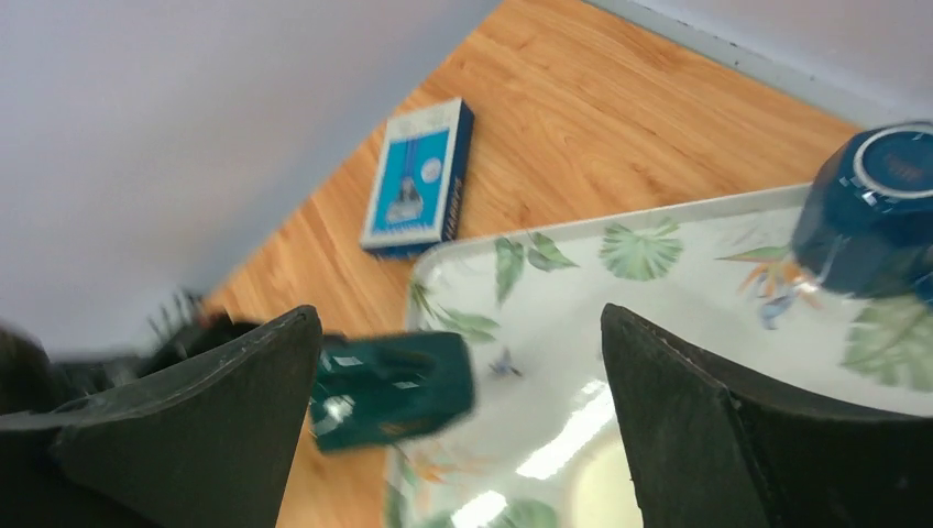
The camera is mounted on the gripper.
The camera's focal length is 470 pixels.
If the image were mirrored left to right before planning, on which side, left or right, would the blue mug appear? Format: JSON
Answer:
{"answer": "left"}
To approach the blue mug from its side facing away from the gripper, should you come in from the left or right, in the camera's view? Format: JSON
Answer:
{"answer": "right"}
